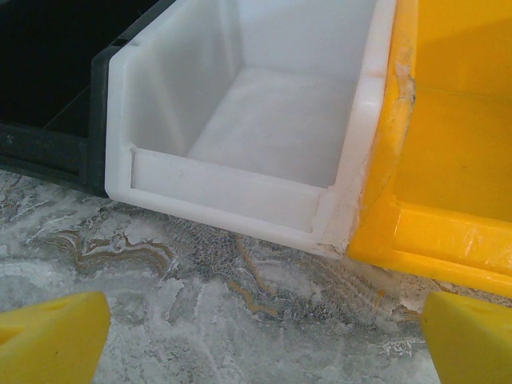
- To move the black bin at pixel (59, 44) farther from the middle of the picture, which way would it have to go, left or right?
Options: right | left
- left
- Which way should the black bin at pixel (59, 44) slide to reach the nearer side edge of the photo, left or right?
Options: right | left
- left
